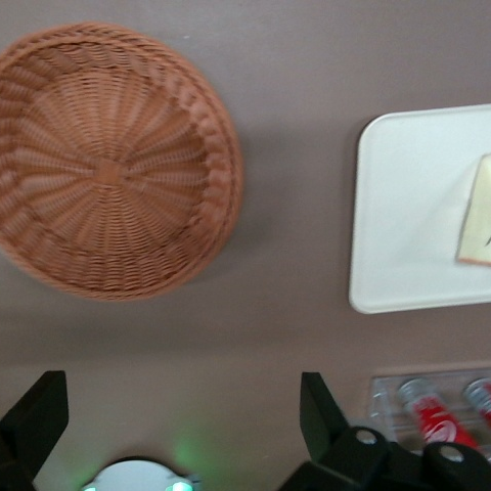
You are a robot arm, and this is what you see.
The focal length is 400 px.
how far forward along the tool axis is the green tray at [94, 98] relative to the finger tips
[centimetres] I can't see the green tray here.
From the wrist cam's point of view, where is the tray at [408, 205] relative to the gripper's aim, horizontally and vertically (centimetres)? Right 25.5 centimetres / up 5.3 centimetres
